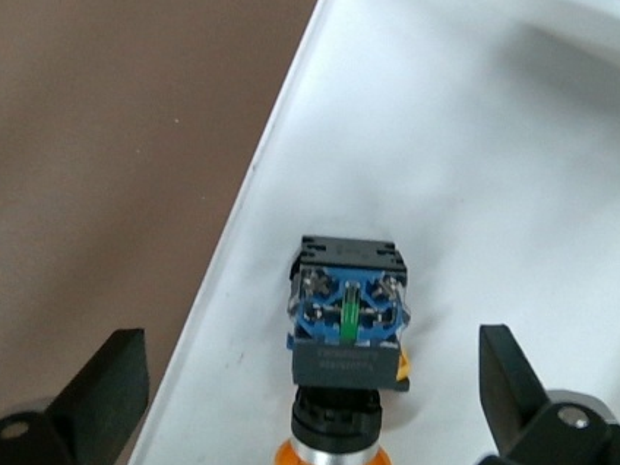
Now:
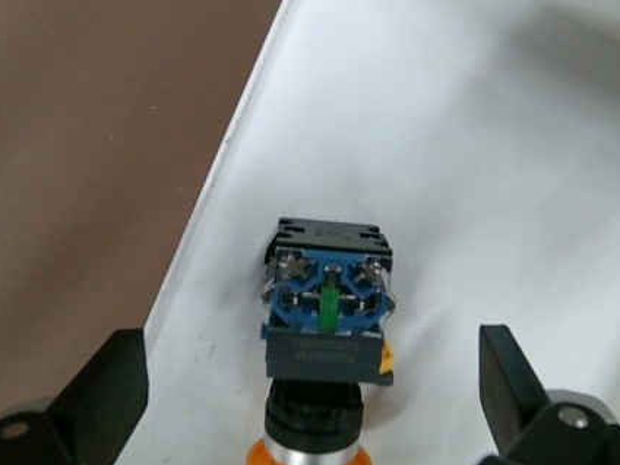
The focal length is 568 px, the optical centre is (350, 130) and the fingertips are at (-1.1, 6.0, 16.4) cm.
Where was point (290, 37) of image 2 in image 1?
[310, 70]
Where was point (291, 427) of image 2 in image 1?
[316, 430]
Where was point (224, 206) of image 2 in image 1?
[251, 226]
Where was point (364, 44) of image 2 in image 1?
[379, 75]
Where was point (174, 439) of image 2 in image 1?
[207, 440]
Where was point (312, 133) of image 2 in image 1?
[331, 158]
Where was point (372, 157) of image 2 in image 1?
[386, 178]
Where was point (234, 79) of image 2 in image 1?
[255, 93]
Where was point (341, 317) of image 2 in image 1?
[360, 329]
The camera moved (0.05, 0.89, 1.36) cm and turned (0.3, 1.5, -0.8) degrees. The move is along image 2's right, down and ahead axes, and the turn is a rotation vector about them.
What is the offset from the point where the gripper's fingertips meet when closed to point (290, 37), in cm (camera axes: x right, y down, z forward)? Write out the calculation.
Match in image 1: (310, 70)
Lens distortion: small
Without the rotation = (310, 70) rotated by (-0.3, -1.5, 0.8) degrees = (296, 72)
Disparity in y = 72 − 37 = 35 px
Pixels from centre = 72 − 130 = -58 px
Depth = (focal length × move down − pixels from centre × move ahead) / disparity = (568 × 0.89 − (-58) × 1.36) / 35 = (505.52 − (-78.88)) / 35 = 584.4 / 35 = 16.7 cm
Right of the camera = (x − centre x) × depth / focal length = (290 − 350) × 16.7 / 568 = -1.8 cm
Down from the camera = (y − centre y) × depth / focal length = (37 − 130) × 16.7 / 568 = -2.7 cm
Offset = (right, down, depth) − fingertips = (-1.8, -2.7, 16.7) − (-1.1, 6.0, 16.4) = (-0.7, -8.7, 0.3) cm
Would closing now pinch that exact spot? no
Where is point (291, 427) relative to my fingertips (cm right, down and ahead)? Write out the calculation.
Match in image 1: (316, 430)
Lens distortion: small
Without the rotation = (316, 430) rotated by (-0.3, -1.5, 0.8) degrees = (297, 434)
Disparity in y = 434 − 427 = 7 px, too small to triangulate
Depth ≈ 15.9 cm
Right of the camera = (x − centre x) × depth / focal length = (291 − 350) × 15.9 / 568 = -1.7 cm
Down from the camera = (y − centre y) × depth / focal length = (427 − 130) × 15.9 / 568 = 8.3 cm
Offset = (right, down, depth) − fingertips = (-1.7, 8.3, 15.9) − (-1.1, 6.0, 16.4) = (-0.6, 2.3, -0.5) cm
Would closing now pinch that exact spot? no
